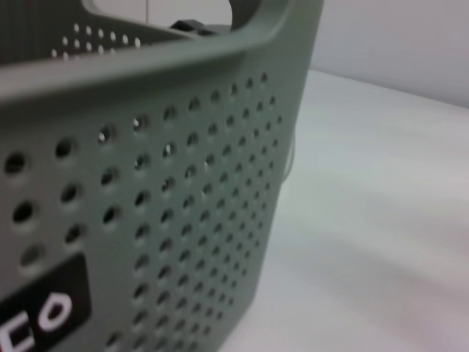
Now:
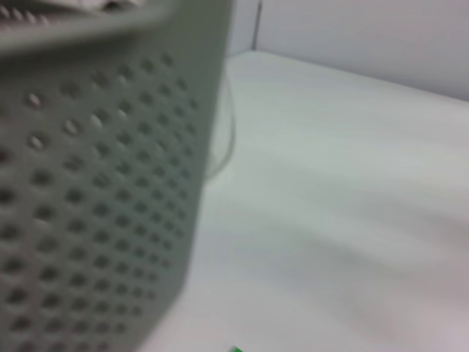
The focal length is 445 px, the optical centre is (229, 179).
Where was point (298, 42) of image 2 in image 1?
[349, 63]
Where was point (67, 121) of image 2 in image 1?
[188, 132]
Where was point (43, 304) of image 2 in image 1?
[154, 300]
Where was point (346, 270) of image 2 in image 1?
[413, 289]
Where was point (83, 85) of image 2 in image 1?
[203, 100]
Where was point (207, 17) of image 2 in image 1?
[298, 39]
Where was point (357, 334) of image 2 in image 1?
out of view
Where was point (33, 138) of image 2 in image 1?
[164, 147]
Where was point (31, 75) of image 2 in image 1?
[169, 90]
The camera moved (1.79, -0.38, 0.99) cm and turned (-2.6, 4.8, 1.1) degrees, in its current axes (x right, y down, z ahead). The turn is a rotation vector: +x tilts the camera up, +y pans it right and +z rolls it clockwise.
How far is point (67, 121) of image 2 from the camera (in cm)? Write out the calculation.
In image 1: (188, 132)
Lens distortion: small
Corrected for the turn = (188, 132) rotated by (2.6, -4.8, -1.1) degrees = (149, 112)
Shift in x = 149 - 67 = 82 px
Pixels from centre = 149 - 229 = -80 px
Depth = (focal length × move right - pixels from centre × move ahead) / shift = (445 × 1.79 - (-80) × 0.99) / 82 = (796.55 - (-79.2)) / 82 = 875.75 / 82 = 10.7 cm
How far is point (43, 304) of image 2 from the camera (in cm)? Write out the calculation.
In image 1: (154, 300)
Lens distortion: small
Corrected for the turn = (154, 300) rotated by (2.6, -4.8, -1.1) degrees = (118, 282)
Shift in x = 118 - 43 = 75 px
Pixels from centre = 118 - 229 = -111 px
Depth = (focal length × move right - pixels from centre × move ahead) / shift = (445 × 1.79 - (-111) × 0.99) / 75 = (796.55 - (-109.89)) / 75 = 906.44 / 75 = 12.1 cm
